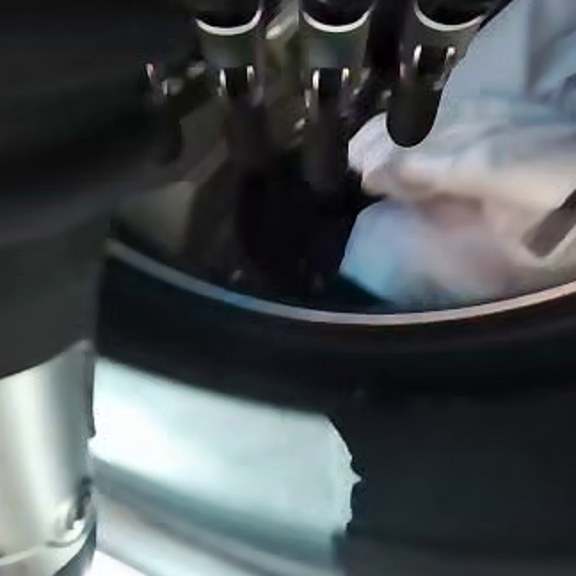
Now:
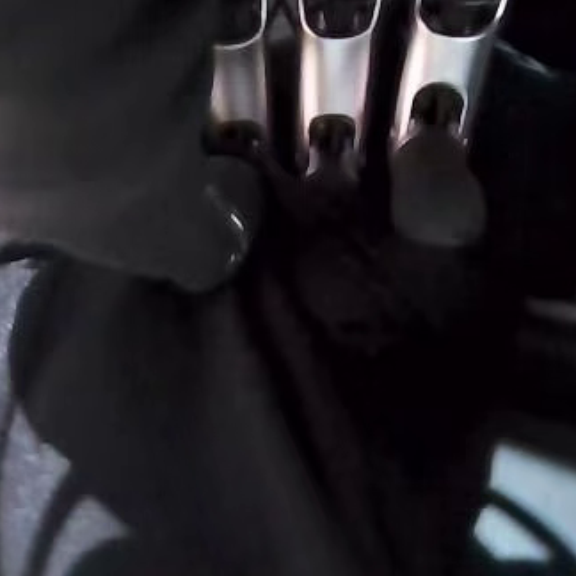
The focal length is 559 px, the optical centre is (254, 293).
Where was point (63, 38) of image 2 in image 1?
on the gripper
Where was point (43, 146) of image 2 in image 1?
on the gripper
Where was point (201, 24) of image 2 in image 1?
on the gripper
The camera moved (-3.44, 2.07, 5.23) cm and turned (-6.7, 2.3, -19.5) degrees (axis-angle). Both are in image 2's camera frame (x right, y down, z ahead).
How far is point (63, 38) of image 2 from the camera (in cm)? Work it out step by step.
Same point in image 1: it moves with the camera, so can't triangulate
Depth by eye ~ 5.3 cm
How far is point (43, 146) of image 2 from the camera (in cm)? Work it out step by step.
Same point in image 1: it moves with the camera, so can't triangulate
Depth by eye ~ 6.2 cm
